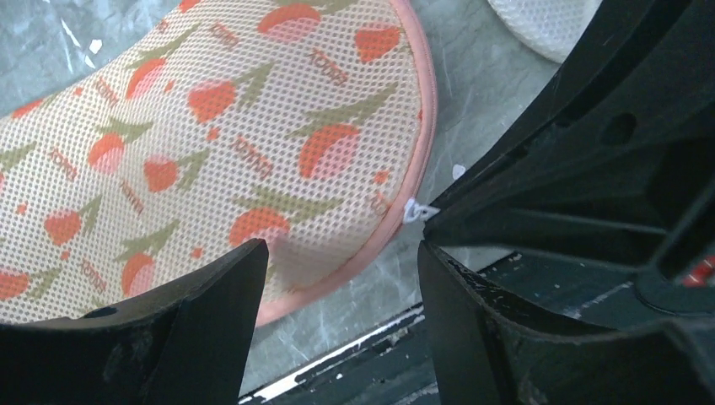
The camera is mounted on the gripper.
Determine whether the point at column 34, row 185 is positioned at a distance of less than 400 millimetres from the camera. yep
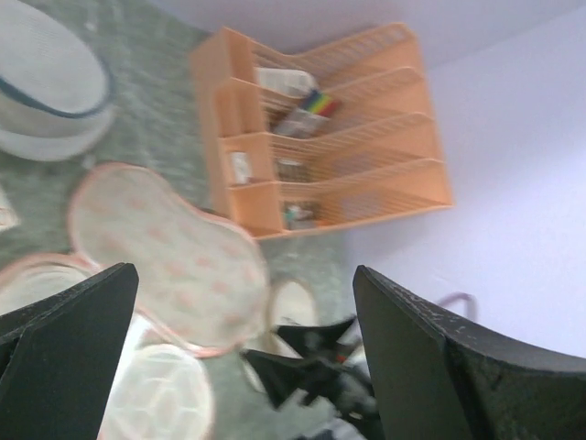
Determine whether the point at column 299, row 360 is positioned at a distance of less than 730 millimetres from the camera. yep
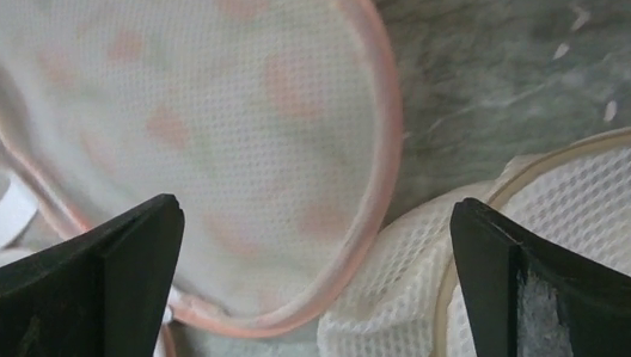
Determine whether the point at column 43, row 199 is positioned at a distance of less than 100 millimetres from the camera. nope
